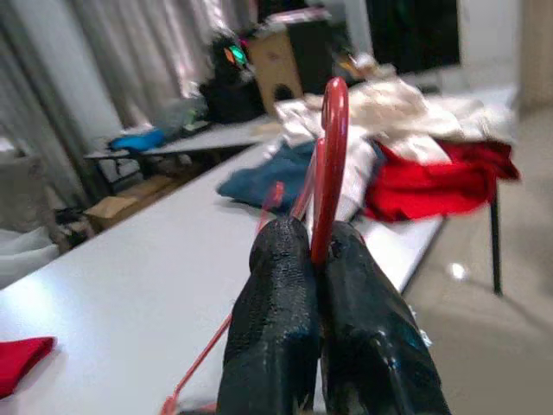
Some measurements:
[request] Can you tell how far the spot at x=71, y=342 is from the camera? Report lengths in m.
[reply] 0.47 m
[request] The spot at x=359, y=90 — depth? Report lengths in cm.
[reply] 70 cm
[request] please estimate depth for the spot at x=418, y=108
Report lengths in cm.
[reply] 67 cm
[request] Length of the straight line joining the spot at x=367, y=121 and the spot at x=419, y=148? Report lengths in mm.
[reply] 101 mm
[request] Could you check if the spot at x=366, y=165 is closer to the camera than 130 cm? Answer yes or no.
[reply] yes
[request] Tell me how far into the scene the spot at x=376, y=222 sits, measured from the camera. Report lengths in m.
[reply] 0.51 m
